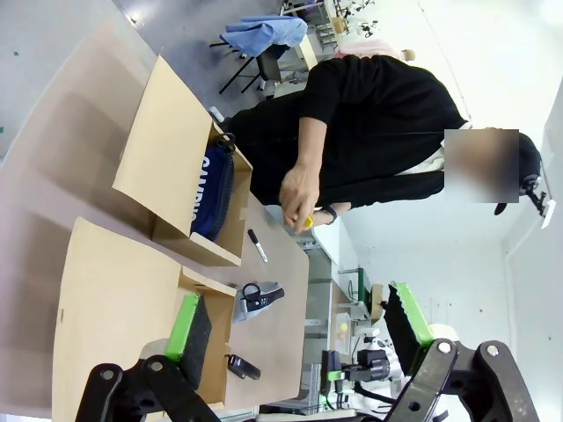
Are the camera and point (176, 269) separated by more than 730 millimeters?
No.
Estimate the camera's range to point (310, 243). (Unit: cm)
Approximately 167.8 centimeters.
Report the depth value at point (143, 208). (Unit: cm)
Approximately 52.3 centimeters.
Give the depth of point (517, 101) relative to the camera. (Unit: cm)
Approximately 248.5 centimeters.
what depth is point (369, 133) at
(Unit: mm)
Approximately 788 millimeters.
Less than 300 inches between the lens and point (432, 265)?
Yes.
